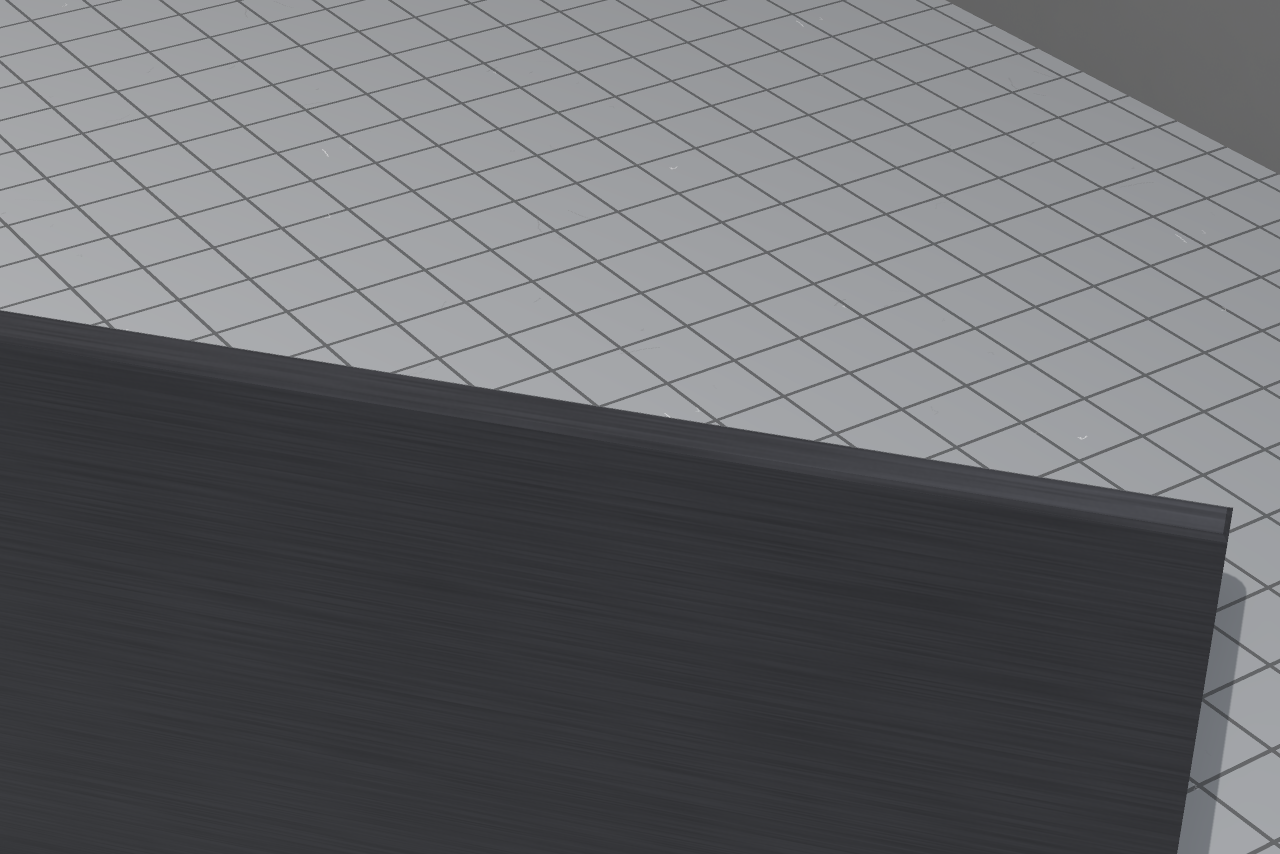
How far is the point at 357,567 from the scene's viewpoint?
1.770 ft

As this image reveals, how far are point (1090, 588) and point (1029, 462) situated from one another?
0.39 metres

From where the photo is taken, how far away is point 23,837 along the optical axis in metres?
0.66

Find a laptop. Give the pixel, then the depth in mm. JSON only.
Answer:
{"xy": [559, 625], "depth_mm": 536}

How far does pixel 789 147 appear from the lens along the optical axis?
106.0 cm

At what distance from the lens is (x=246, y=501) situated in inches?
20.97

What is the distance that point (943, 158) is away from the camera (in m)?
1.05

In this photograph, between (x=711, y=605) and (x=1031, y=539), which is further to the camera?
(x=711, y=605)

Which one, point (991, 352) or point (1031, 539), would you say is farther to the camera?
point (991, 352)

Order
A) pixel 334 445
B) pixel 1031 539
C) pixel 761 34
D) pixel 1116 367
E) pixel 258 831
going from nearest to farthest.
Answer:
pixel 1031 539 < pixel 334 445 < pixel 258 831 < pixel 1116 367 < pixel 761 34

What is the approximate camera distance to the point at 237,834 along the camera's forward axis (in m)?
0.63

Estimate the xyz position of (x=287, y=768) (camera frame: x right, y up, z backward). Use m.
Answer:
(-0.079, -0.076, -0.605)

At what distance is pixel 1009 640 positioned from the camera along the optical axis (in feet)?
1.65

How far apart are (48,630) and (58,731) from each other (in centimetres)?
4.1

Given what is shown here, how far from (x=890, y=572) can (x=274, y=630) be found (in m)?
0.14

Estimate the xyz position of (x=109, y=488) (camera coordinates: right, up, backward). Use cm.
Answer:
(-10.6, -1.2, -54.2)

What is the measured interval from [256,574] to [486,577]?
52mm

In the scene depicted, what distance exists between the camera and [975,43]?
1148 millimetres
